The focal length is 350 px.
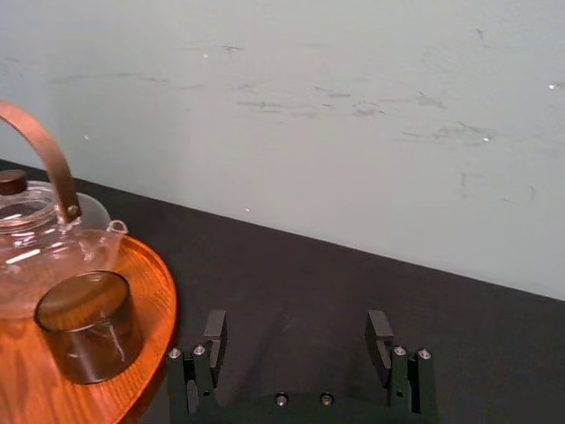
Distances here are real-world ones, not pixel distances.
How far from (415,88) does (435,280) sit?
8.17 inches

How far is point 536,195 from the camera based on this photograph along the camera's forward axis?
1.085 ft

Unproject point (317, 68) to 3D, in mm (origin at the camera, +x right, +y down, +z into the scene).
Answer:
(34, -152, 353)

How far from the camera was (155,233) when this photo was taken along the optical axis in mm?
462

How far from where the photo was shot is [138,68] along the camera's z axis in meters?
0.438

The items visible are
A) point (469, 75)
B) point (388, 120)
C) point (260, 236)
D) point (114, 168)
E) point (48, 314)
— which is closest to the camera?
point (48, 314)

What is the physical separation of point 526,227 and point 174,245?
0.396 metres

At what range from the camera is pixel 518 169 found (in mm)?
326

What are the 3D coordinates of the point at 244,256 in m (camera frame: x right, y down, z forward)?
(-0.048, 0.047, 0.422)

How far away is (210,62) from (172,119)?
0.326 ft

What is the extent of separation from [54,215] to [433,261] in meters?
0.397

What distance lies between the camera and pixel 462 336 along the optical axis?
31.9 cm

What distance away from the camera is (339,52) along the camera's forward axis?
1.108ft

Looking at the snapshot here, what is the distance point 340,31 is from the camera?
1.077 ft

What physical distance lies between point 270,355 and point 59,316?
17.3 cm

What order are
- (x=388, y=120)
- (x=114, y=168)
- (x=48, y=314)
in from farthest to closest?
(x=114, y=168)
(x=388, y=120)
(x=48, y=314)

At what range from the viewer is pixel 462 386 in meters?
0.276

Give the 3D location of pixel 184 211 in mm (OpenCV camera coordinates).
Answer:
(-147, -9, 514)

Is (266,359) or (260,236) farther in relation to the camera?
(260,236)

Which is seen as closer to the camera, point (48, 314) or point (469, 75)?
point (48, 314)

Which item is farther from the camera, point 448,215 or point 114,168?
point 114,168

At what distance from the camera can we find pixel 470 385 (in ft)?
0.905
